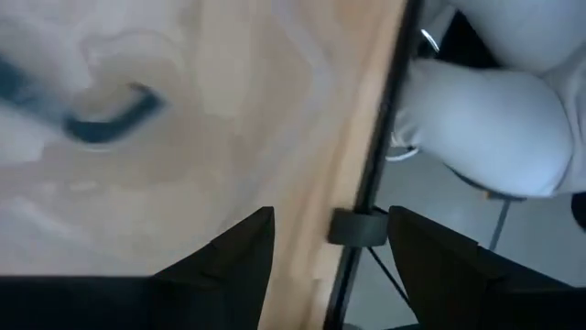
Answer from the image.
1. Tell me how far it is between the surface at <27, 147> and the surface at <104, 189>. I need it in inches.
1.4 inches.
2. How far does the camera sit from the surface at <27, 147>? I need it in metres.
0.132 metres.
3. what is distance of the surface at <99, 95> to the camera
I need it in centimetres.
14.0 centimetres.
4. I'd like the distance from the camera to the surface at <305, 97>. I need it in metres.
0.190 metres.
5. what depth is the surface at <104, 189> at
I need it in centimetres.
15.0 centimetres.
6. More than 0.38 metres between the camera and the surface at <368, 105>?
No.
